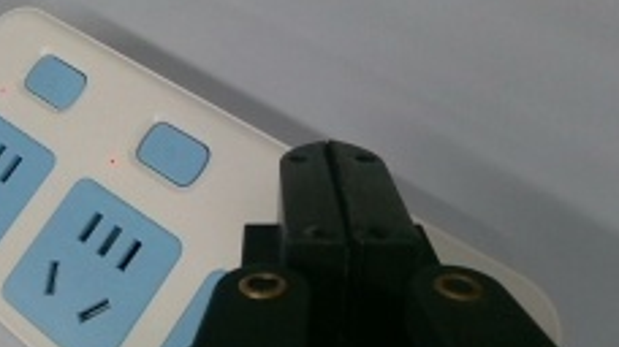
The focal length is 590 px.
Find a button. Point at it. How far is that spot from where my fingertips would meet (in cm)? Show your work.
Where the fingertips would meet: pixel (311, 180), depth ≈ 11.2 cm
Button: pixel (172, 153), depth ≈ 14.1 cm
Ahead = object depth − fingertip depth = 14.1 − 11.2 = 2.9 cm
Right of the fingertips ≈ -3.1 cm
Down from the fingertips ≈ -0.5 cm
Total distance = √(ahead² + right² + down²) = √(2.9² + (-3.1)² + (-0.5)²) = 4.3 cm
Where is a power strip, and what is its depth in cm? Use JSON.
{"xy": [71, 182], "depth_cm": 14.4}
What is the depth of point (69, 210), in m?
0.142
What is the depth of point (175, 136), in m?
0.142
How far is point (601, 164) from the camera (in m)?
0.147
